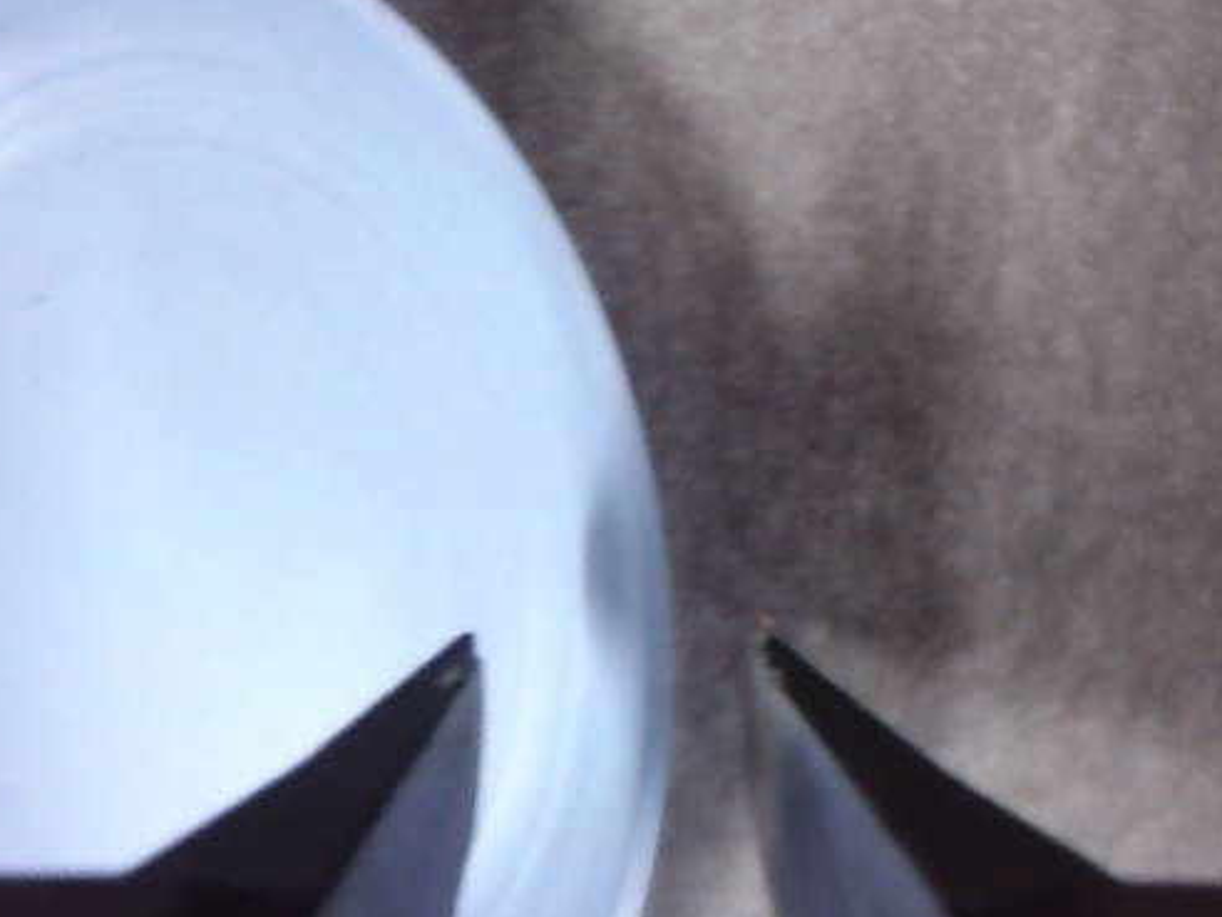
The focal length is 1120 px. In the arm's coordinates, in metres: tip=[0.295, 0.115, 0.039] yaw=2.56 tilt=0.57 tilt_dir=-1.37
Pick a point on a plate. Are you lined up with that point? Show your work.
Plate: at (217, 393)
Going straight down, the gripper lands at: (668, 693)
Offset right in the picture ≈ -0.072 m
Offset up in the picture ≈ 0.037 m
Picture right, in the arm's axes = (cos(yaw), sin(yaw)) = (cos(2.56), sin(2.56)) = (-0.836, 0.549)
Picture up, in the arm's axes = (-sin(yaw), cos(yaw)) = (-0.549, -0.836)
Move = offset right × picture right + offset up × picture up = -0.072 × (-0.836, 0.549) + 0.037 × (-0.549, -0.836) = (0.040, -0.070) m
New position = tip + move = (0.295, 0.115) + (0.040, -0.070) = (0.335, 0.045) m
Distance to move = √(0.040² + (-0.070)²) = 0.081 m
Lined up (within 0.02 m)? 0.081 ≥ 0.02, so no
